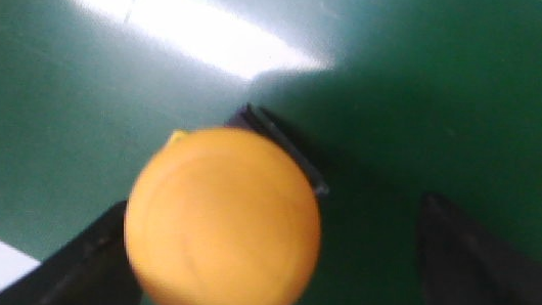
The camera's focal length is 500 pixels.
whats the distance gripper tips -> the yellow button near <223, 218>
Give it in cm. around 3.7 centimeters
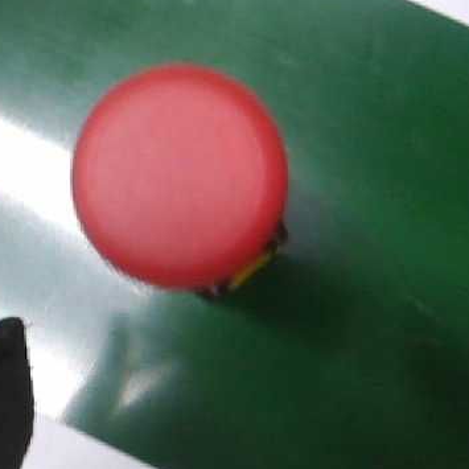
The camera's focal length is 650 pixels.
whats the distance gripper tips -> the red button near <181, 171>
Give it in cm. around 4.8 centimeters
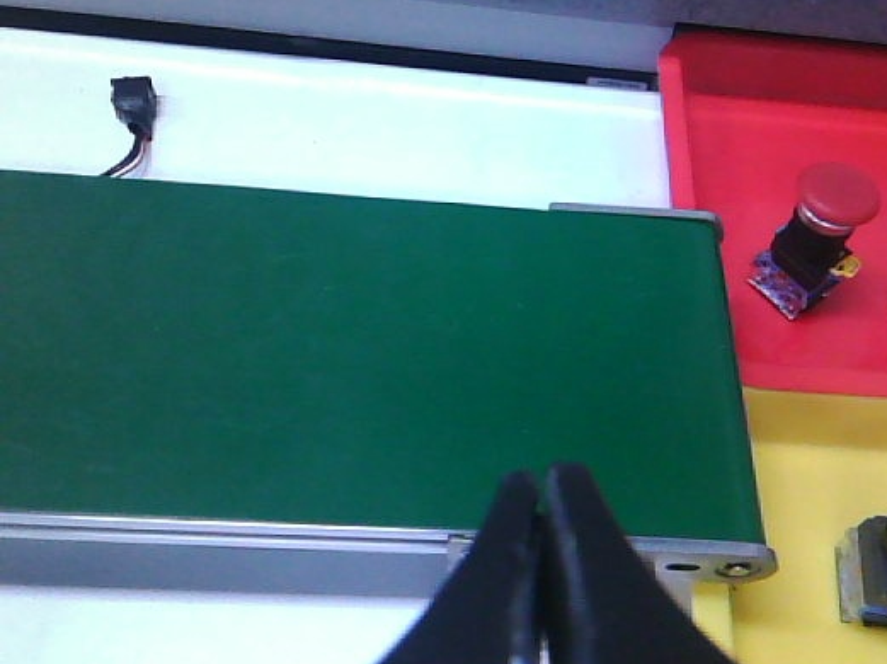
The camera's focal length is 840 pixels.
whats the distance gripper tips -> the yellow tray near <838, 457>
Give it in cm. around 30.2 centimeters
